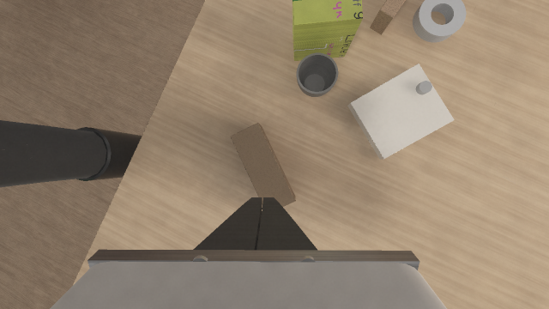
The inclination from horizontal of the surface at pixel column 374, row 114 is 0 degrees.
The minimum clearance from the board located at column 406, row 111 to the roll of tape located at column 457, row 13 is 5 cm.
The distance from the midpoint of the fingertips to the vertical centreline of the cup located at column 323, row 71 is 15 cm.
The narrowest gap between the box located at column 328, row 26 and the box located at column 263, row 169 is 12 cm.
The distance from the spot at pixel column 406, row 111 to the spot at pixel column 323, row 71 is 14 cm.
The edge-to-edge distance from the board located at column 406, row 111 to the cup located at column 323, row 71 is 4 cm.
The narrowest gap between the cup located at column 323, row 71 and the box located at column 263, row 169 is 8 cm.
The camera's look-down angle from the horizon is 85 degrees.
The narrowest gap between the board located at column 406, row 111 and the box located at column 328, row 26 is 7 cm.
